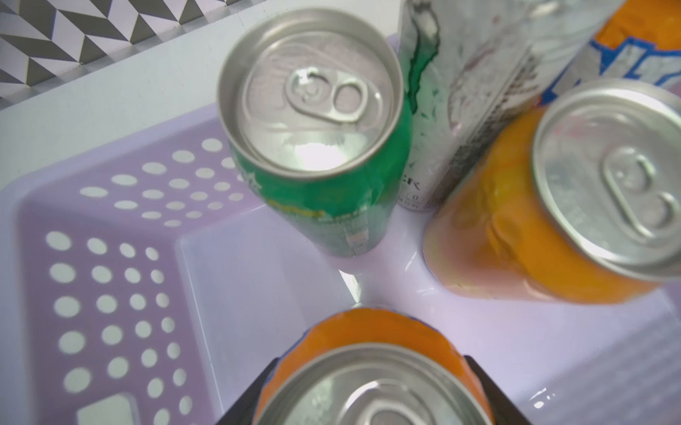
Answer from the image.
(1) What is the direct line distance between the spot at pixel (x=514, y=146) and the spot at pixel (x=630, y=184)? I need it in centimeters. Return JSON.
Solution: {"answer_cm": 2.9}
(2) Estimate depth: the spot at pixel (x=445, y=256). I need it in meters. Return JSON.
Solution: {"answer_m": 0.135}
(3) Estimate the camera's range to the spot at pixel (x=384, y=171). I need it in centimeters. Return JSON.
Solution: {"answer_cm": 7.4}
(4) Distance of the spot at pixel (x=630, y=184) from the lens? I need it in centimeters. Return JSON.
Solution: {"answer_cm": 6.4}
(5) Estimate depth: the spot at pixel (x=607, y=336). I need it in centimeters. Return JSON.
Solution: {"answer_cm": 16.3}
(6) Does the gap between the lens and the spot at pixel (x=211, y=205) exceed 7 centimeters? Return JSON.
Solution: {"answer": true}
